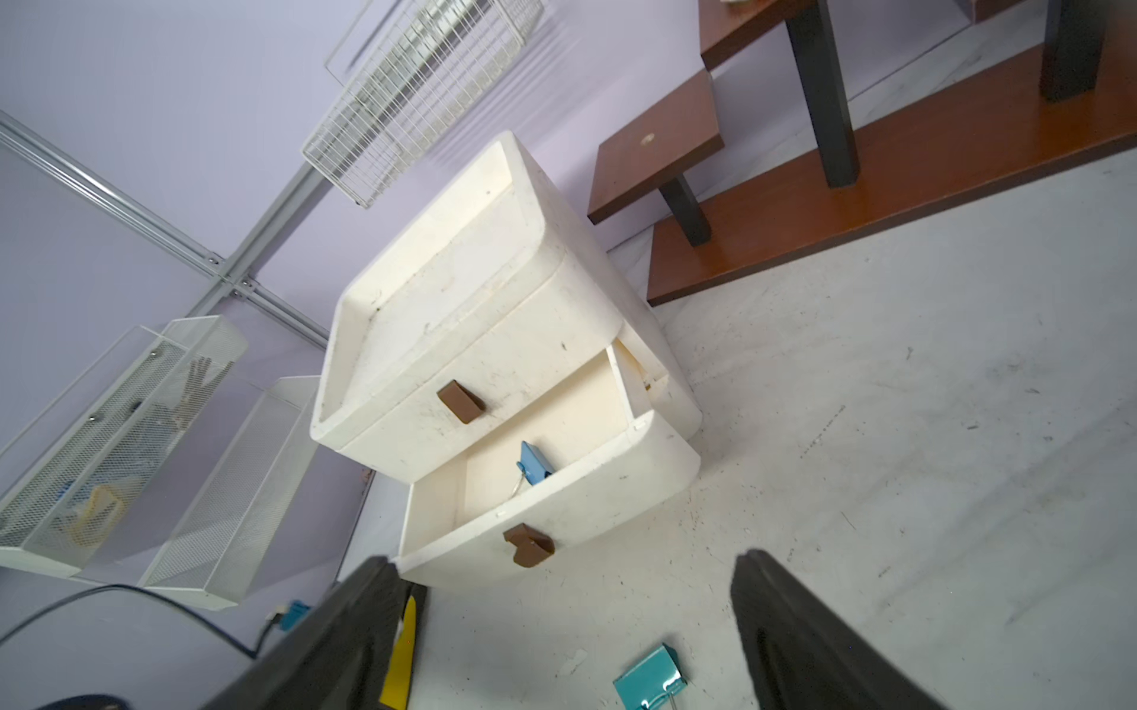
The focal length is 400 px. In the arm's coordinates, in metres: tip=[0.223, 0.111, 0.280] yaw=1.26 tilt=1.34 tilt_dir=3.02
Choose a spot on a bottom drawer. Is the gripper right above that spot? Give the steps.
Bottom drawer: pixel (622, 460)
Going straight down, the gripper lands: below the image
Error right in the image ~ -0.054 m
Error up in the image ~ 0.113 m
Image right, in the arm's axes = (cos(yaw), sin(yaw)) = (cos(1.26), sin(1.26)) = (0.306, 0.952)
Image up, in the arm's axes = (-sin(yaw), cos(yaw)) = (-0.952, 0.306)
Move = error right * image right + error up * image up = -0.054 * (0.306, 0.952) + 0.113 * (-0.952, 0.306) = (-0.124, -0.017) m
Target = tip + move = (0.223, 0.111) + (-0.124, -0.017) = (0.099, 0.094) m
Length of the move = sqrt((-0.124)**2 + (-0.017)**2) = 0.125 m
Lined up (within 0.02 m)? 0.125 >= 0.02, so no
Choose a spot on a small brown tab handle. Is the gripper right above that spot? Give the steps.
Small brown tab handle: pixel (535, 543)
Going straight down, the gripper lands: below the image
Error right in the image ~ -0.147 m
Error up in the image ~ 0.089 m
Image right, in the arm's axes = (cos(yaw), sin(yaw)) = (cos(1.26), sin(1.26)) = (0.306, 0.952)
Image up, in the arm's axes = (-sin(yaw), cos(yaw)) = (-0.952, 0.306)
Move = error right * image right + error up * image up = -0.147 * (0.306, 0.952) + 0.089 * (-0.952, 0.306) = (-0.130, -0.113) m
Target = tip + move = (0.223, 0.111) + (-0.130, -0.113) = (0.093, -0.002) m
Length of the move = sqrt((-0.130)**2 + (-0.113)**2) = 0.172 m
Lined up (within 0.02 m)? 0.172 >= 0.02, so no
